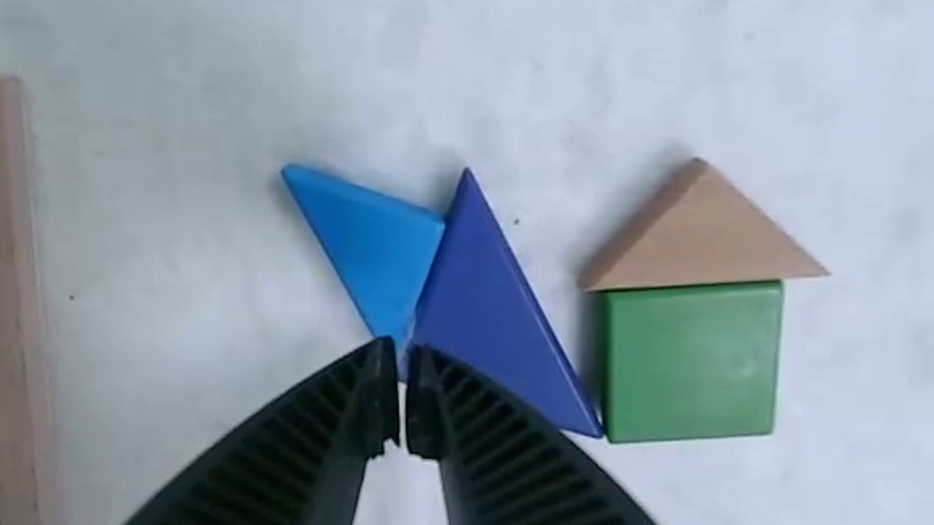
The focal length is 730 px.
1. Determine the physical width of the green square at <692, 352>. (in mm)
about 35 mm
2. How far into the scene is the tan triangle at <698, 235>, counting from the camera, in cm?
about 14.2 cm
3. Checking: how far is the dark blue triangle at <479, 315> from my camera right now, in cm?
about 14.7 cm
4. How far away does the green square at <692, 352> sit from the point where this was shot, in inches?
about 5.9 in
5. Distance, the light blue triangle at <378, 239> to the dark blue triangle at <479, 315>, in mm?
about 26 mm
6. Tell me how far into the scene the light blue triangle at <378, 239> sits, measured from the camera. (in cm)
about 14.3 cm
